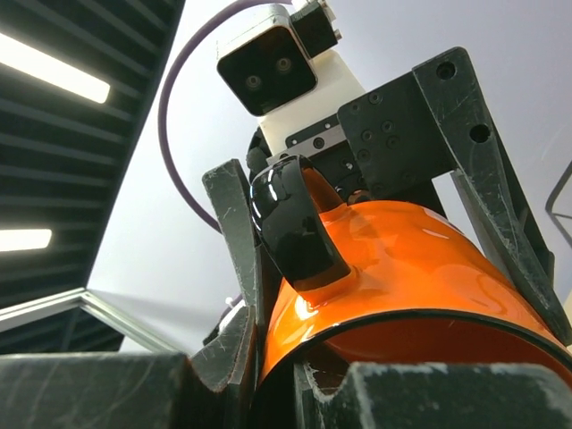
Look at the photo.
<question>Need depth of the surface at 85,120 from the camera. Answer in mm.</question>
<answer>About 2035 millimeters.</answer>
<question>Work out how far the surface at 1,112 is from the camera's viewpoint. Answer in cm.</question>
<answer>That's 163.8 centimeters.</answer>
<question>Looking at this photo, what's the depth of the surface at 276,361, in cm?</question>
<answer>Its depth is about 9.5 centimeters.</answer>
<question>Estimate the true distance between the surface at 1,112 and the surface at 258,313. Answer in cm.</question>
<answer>Approximately 198.4 centimeters.</answer>
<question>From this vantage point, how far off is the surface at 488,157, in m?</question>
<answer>0.149 meters.</answer>
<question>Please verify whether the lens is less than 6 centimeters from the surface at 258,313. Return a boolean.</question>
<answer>False</answer>
